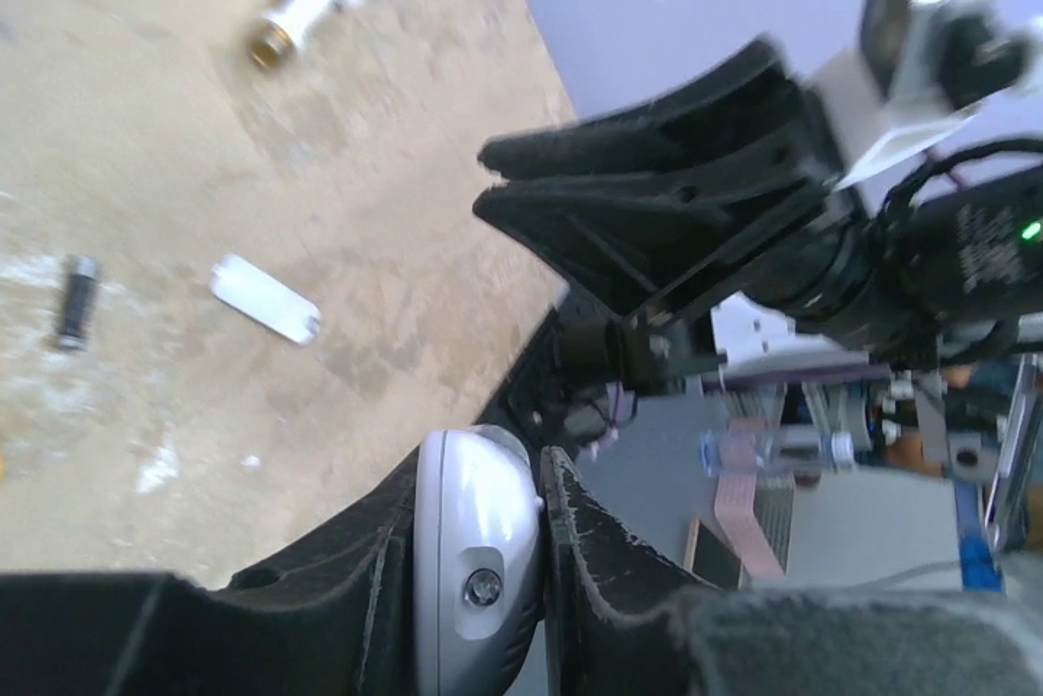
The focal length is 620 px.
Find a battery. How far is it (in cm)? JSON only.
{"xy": [86, 268], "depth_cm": 28.0}
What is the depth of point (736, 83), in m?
0.23
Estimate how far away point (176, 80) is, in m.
0.33
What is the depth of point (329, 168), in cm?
40.5
